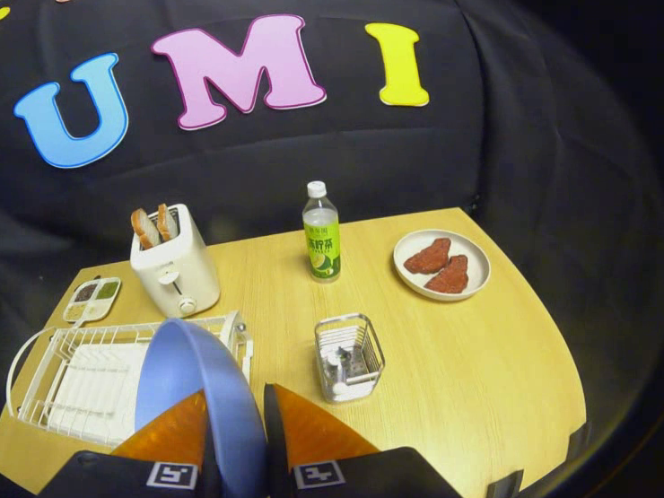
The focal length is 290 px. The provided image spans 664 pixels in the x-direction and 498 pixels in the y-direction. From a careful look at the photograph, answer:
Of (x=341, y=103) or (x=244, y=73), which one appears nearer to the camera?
(x=244, y=73)

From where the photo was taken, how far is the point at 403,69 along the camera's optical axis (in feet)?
2.008

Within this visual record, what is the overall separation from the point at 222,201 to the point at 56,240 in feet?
1.722

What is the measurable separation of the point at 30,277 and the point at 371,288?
1020 millimetres

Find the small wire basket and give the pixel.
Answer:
[349,355]

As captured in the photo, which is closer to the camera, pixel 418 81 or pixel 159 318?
pixel 159 318

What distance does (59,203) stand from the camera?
0.505 metres

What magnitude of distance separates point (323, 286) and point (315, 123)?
0.426 meters

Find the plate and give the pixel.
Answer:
(196, 382)

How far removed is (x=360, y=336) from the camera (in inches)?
15.23

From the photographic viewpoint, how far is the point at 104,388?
0.317 metres

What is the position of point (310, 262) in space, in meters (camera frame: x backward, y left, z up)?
(-0.541, 0.038, -0.028)

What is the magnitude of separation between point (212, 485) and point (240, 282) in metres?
0.543

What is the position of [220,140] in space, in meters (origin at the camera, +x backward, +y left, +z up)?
(-0.583, 0.232, 0.285)

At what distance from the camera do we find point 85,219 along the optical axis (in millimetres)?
562

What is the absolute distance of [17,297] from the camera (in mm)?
521

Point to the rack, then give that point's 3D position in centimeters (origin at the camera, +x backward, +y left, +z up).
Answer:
(70, 373), at (-32.3, 45.3, -26.1)

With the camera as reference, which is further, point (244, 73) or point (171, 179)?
point (171, 179)

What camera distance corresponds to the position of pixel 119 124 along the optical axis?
46.9 centimetres

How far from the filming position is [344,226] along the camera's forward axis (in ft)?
2.412
